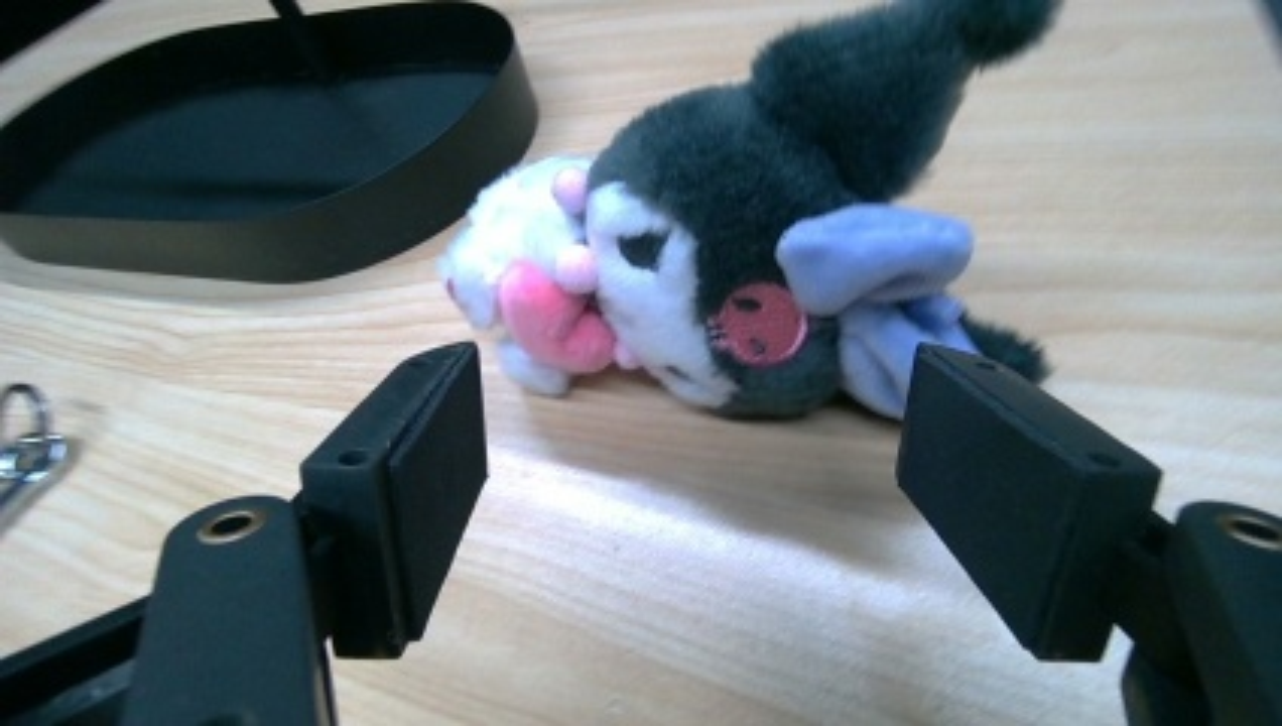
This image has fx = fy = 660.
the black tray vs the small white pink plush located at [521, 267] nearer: The small white pink plush.
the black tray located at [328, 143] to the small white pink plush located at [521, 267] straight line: 0.208 metres.
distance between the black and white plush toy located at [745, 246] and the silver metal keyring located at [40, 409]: 0.230 metres.
